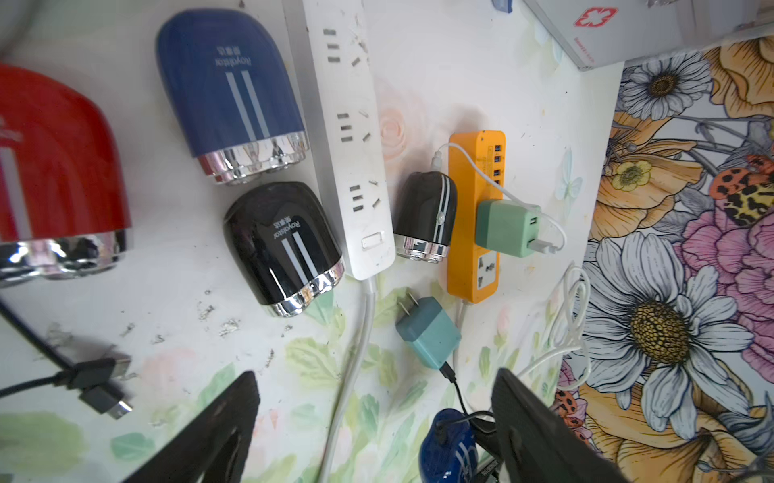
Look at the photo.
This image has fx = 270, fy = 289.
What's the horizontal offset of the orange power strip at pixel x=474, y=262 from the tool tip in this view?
right: 9.3 cm
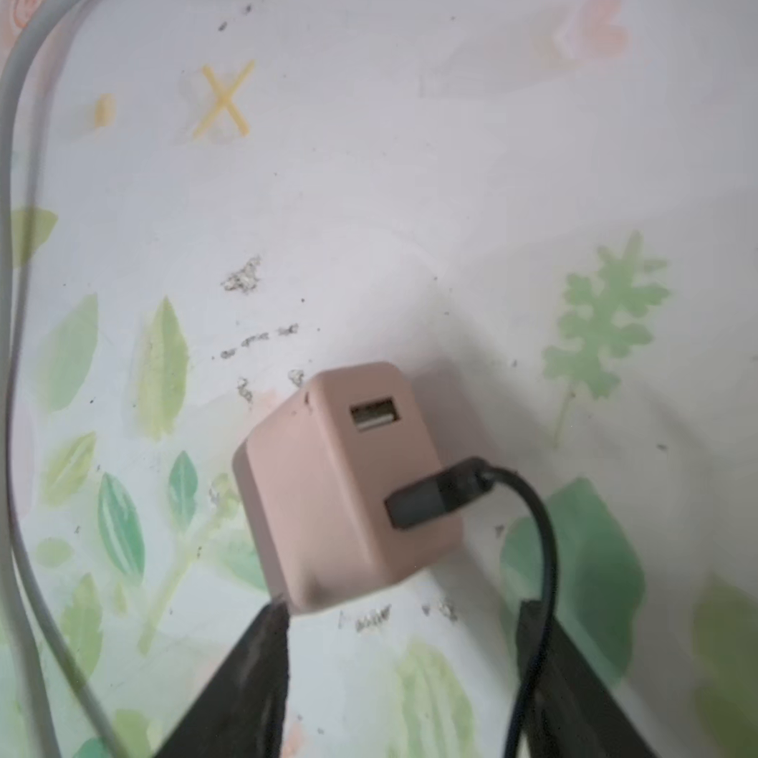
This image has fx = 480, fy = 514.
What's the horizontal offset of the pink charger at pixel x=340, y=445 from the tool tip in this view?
left: 1.3 cm
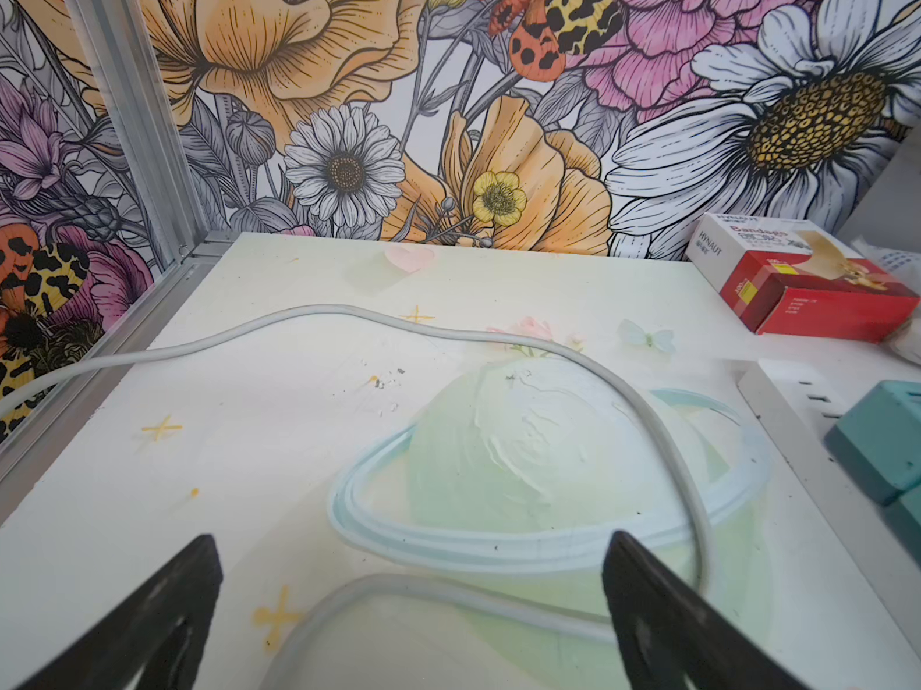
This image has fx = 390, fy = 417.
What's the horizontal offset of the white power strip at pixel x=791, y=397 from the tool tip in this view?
right: 24.2 cm
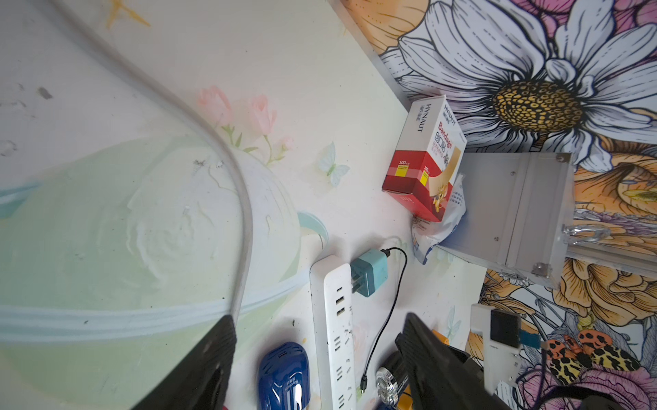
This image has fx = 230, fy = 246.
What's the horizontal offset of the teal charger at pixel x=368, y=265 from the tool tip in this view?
right: 5.8 cm
